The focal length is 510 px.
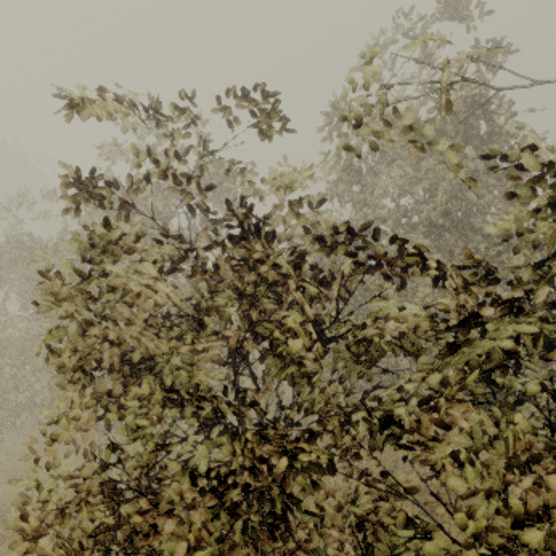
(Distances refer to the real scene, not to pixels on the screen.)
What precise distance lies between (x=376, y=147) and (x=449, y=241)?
257 inches

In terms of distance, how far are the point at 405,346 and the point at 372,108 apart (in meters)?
1.15

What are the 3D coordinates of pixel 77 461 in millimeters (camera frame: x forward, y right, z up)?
(10247, -4321, -3963)

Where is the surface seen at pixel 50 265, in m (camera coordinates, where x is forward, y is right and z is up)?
(2.40, -1.11, 0.05)

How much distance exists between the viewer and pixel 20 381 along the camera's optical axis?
485 inches

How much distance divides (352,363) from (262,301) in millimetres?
604

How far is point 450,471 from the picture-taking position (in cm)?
247

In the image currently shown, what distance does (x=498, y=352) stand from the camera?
1528 mm

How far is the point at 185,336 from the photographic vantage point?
99.9 inches

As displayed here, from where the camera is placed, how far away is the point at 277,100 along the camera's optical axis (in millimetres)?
3482

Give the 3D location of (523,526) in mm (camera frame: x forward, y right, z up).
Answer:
(1675, 787, -813)

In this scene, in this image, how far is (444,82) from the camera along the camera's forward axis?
7.83 ft

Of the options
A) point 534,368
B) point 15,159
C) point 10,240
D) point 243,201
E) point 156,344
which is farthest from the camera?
point 15,159

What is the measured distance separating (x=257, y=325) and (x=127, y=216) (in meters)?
0.97

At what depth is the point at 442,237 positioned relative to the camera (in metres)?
9.05

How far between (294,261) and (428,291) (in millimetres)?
5751

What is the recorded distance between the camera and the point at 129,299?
216 centimetres

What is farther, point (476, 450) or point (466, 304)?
point (466, 304)

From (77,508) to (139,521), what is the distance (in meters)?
0.65

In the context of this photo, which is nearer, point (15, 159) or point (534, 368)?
point (534, 368)

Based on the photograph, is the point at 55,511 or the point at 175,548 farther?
the point at 55,511

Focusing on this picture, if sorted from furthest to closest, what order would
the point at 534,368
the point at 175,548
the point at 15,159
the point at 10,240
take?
1. the point at 15,159
2. the point at 10,240
3. the point at 534,368
4. the point at 175,548

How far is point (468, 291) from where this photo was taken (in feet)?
8.02
